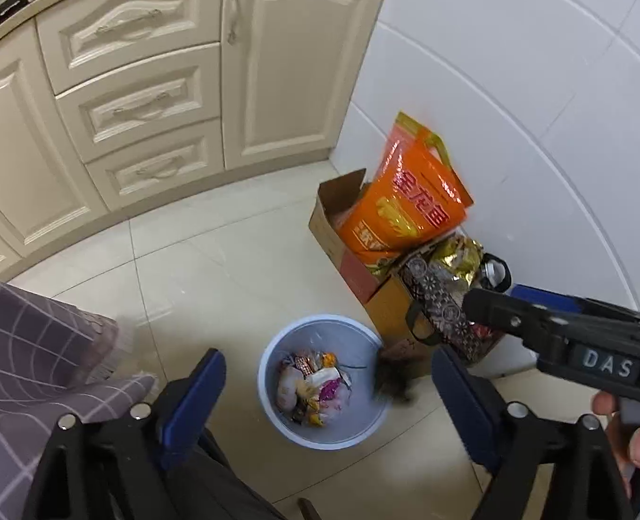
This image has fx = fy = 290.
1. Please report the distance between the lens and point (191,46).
Approximately 458 mm.
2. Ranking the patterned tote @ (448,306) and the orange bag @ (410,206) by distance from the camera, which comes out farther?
The orange bag.
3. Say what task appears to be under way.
Someone seems to be using hand-held grippers to put trash into a bin on the floor.
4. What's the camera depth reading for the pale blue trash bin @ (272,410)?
Approximately 462 mm.
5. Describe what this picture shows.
Two black grippers with blue pads are held over a tiled floor, where a round bin of wrappers sits near cardboard boxes of bags, with cream cabinets and a white tiled wall behind.
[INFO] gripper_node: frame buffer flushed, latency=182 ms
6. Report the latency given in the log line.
The logged latency is 182 ms.
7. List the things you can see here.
There are two grippers, a round bin with wrappers in it, cardboard boxes, an orange bag, a patterned bag, a shiny gold package, cream cabinets with drawers, checked fabric, part of a hand, a tiled floor and a white wall.
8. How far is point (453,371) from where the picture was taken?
Approximately 85 mm.
